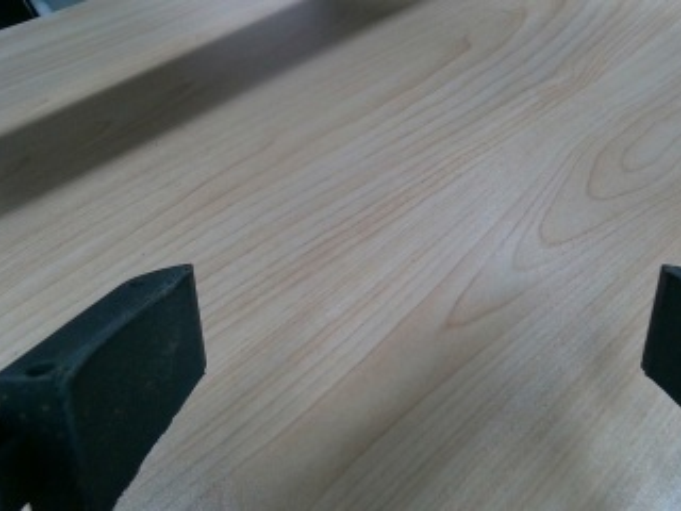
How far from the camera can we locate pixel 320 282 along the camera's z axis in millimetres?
160

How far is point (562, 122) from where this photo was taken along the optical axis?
0.650 ft

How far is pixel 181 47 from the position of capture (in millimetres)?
332

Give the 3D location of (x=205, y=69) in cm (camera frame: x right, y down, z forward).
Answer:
(-8.5, -11.8, 29.9)

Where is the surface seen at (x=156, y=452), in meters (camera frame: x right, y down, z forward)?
(-0.050, 0.054, 0.129)

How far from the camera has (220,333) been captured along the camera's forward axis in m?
0.154

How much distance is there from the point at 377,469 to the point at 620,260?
10.1cm

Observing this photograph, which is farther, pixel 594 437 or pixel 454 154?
pixel 454 154

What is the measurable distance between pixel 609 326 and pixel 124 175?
0.704ft

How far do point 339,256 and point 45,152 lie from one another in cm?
18.9

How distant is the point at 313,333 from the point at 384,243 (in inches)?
1.69

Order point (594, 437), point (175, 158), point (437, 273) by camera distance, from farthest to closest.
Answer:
point (175, 158)
point (437, 273)
point (594, 437)

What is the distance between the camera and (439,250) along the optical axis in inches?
6.32

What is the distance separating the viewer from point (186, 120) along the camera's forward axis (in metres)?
0.257

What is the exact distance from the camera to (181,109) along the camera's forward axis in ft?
0.870

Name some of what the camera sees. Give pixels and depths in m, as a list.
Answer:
- wooden table (403, 160): 0.199 m

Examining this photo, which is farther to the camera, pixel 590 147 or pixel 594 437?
pixel 590 147

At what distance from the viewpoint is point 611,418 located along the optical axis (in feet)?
0.368
